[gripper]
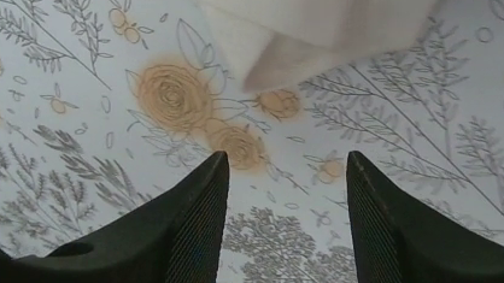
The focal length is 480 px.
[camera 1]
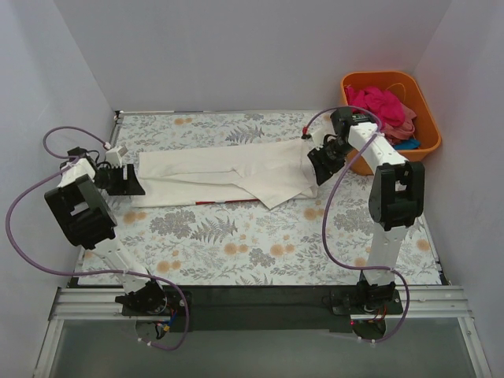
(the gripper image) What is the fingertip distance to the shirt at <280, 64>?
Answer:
72 mm
